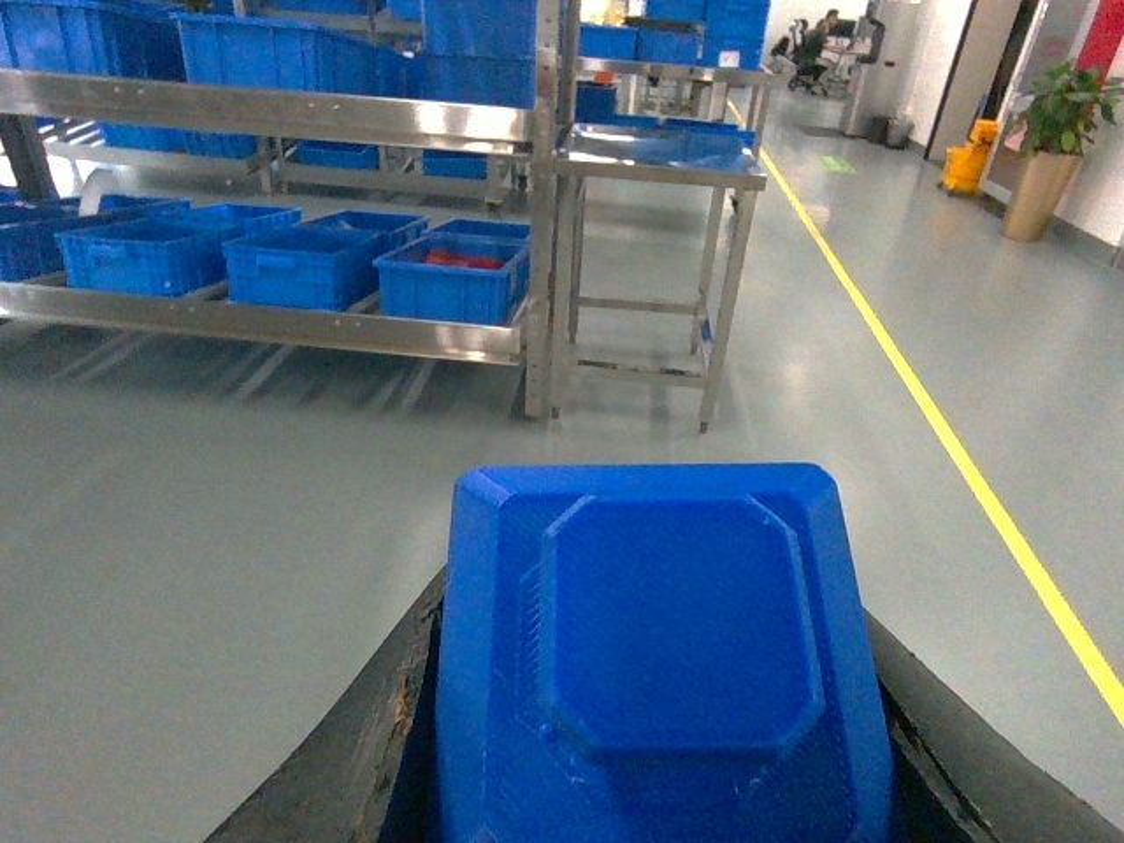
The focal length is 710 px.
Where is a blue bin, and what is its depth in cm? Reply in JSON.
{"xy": [657, 666], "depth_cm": 6.5}
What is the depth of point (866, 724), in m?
0.07
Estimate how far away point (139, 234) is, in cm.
214.9
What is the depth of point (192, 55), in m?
1.66
